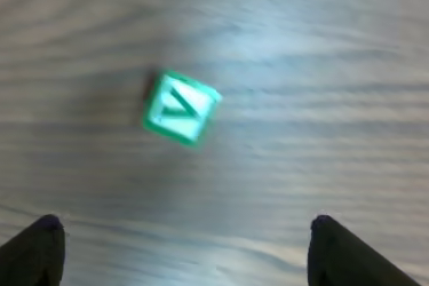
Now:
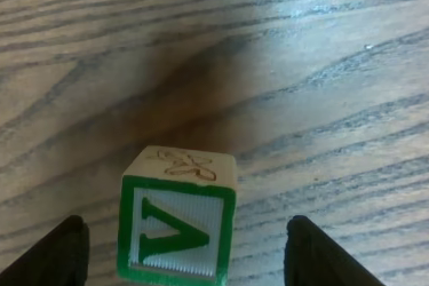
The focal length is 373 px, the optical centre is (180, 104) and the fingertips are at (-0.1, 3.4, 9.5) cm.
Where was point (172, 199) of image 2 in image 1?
[185, 88]
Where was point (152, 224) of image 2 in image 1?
[171, 100]
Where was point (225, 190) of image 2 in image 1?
[213, 92]
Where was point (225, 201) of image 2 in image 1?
[211, 98]
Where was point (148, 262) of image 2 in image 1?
[163, 121]
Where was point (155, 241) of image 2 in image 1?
[170, 110]
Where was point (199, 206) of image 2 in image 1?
[197, 96]
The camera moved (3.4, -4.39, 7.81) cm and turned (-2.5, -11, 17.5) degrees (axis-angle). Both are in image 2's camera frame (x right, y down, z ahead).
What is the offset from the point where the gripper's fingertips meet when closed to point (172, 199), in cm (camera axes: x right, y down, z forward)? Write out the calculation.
Same point in image 1: (185, 88)
Lens distortion: small
With the camera's turn undone = (185, 88) rotated by (2.5, 11, -17.5) degrees = (249, 60)
Parallax in y = 60 − 199 = -139 px
Pixels from centre = 60 − 104 = -44 px
Depth = (focal length × move down − pixels from centre × move ahead) / parallax = (373 × (-4.39) − (-44) × 7.81) / (-139) = (-1637.47 − (-343.64)) / (-139) = -1293.83 / (-139) = 9.3 cm
Right of the camera = (x − centre x) × depth / focal length = (172 − 180) × 9.3 / 373 = -0.2 cm
Down from the camera = (y − centre y) × depth / focal length = (199 − 104) × 9.3 / 373 = 2.4 cm
Offset = (right, down, depth) − fingertips = (-0.2, 2.4, 9.3) − (-0.1, 3.4, 9.5) = (-0.1, -1.0, -0.2) cm
Between the fingers? yes
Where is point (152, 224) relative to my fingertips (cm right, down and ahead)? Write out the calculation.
Same point in image 1: (171, 100)
Lens distortion: small
With the camera's turn undone = (171, 100) rotated by (2.5, 11, -17.5) degrees = (239, 76)
Parallax in y = 76 − 224 = -148 px
Pixels from centre = 76 − 104 = -28 px
Depth = (focal length × move down − pixels from centre × move ahead) / parallax = (373 × (-4.39) − (-28) × 7.81) / (-148) = (-1637.47 − (-218.68)) / (-148) = -1418.79 / (-148) = 9.6 cm
Right of the camera = (x − centre x) × depth / focal length = (152 − 180) × 9.6 / 373 = -0.7 cm
Down from the camera = (y − centre y) × depth / focal length = (224 − 104) × 9.6 / 373 = 3.1 cm
Offset = (right, down, depth) − fingertips = (-0.7, 3.1, 9.6) − (-0.1, 3.4, 9.5) = (-0.6, -0.3, 0.1) cm
Between the fingers? yes
